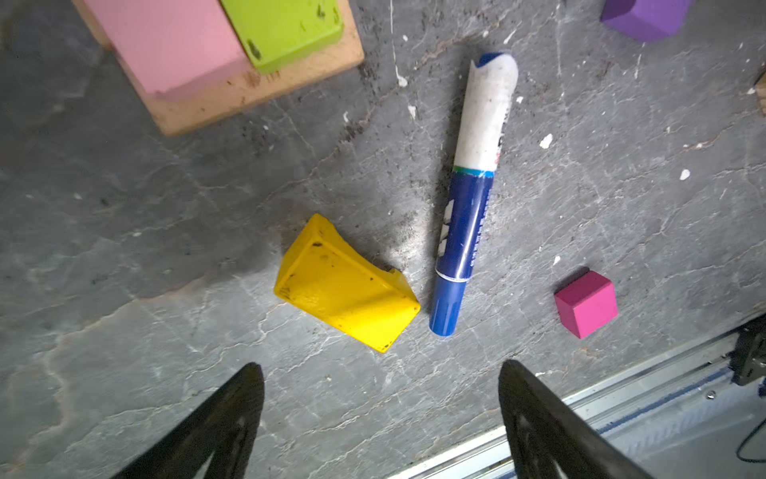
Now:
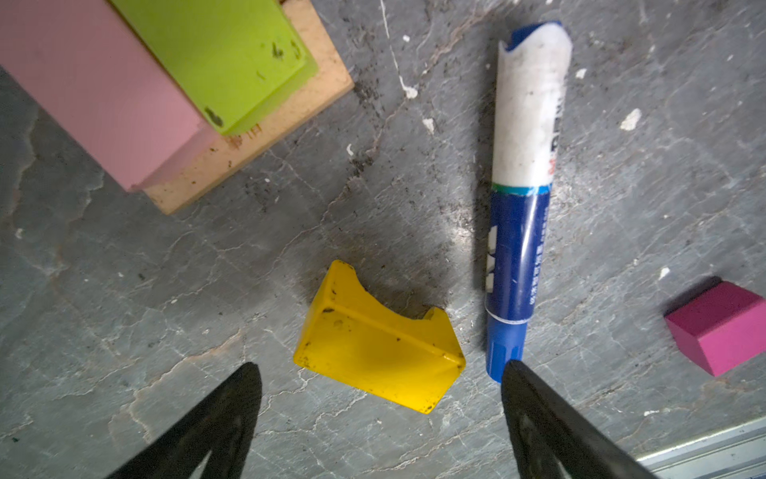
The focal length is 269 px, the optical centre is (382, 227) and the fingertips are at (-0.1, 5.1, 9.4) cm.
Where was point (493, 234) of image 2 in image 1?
[450, 207]
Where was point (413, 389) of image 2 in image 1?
[375, 329]
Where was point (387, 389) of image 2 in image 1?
[354, 326]
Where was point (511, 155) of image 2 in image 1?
[471, 144]
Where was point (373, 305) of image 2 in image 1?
[351, 251]
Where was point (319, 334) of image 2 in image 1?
[305, 266]
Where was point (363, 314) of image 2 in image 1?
[345, 253]
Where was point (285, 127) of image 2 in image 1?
[301, 80]
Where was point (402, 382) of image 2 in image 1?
[367, 321]
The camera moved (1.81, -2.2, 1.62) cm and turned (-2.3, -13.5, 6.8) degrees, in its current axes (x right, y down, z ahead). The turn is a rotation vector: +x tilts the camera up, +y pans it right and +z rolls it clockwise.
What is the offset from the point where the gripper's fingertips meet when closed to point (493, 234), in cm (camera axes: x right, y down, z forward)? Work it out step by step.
Same point in image 1: (450, 207)
Lens distortion: small
With the camera's turn undone = (450, 207) rotated by (2.3, 13.5, -6.8) degrees = (520, 181)
Disparity in y = 181 - 234 = -53 px
Pixels from centre = 181 - 227 = -46 px
Depth = (focal length * move down - pixels from centre * move ahead) / disparity = (269 * (-2.2) - (-46) * 1.62) / (-53) = (-591.8 - (-74.52)) / (-53) = -517.28 / (-53) = 9.8 cm
Right of the camera = (x - centre x) * depth / focal length = (493 - 382) * 9.8 / 269 = 4.0 cm
Down from the camera = (y - centre y) * depth / focal length = (234 - 227) * 9.8 / 269 = 0.3 cm
From the fingertips = (right, down, depth) - fingertips = (4.0, 0.3, 9.8) - (-0.1, 5.1, 9.4) = (4.1, -4.8, 0.4) cm
Between the fingers? no
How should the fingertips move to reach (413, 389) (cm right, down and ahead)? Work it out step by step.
Same point in image 1: (375, 329)
Lens distortion: small
With the camera's turn undone = (375, 329) rotated by (2.3, 13.5, -6.8) degrees = (451, 316)
Disparity in y = 316 - 389 = -73 px
Pixels from centre = 316 - 227 = 89 px
Depth = (focal length * move down - pixels from centre * move ahead) / disparity = (269 * (-2.2) - 89 * 1.62) / (-73) = (-591.8 - 144.18) / (-73) = -735.98 / (-73) = 10.1 cm
Right of the camera: about 1.2 cm
Down from the camera: about 5.7 cm
From the fingertips = (right, down, depth) - fingertips = (1.2, 5.7, 10.1) - (-0.1, 5.1, 9.4) = (1.3, 0.6, 0.7) cm
Between the fingers? yes
